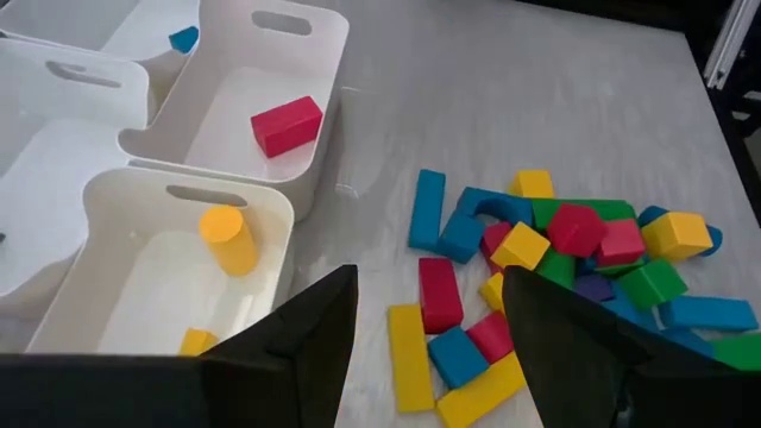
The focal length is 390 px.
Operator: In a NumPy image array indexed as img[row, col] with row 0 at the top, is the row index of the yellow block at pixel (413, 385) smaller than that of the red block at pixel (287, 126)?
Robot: no
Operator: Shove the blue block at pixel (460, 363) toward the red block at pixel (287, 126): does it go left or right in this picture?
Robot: left
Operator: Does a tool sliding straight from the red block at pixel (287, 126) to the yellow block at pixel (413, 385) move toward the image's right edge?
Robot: yes
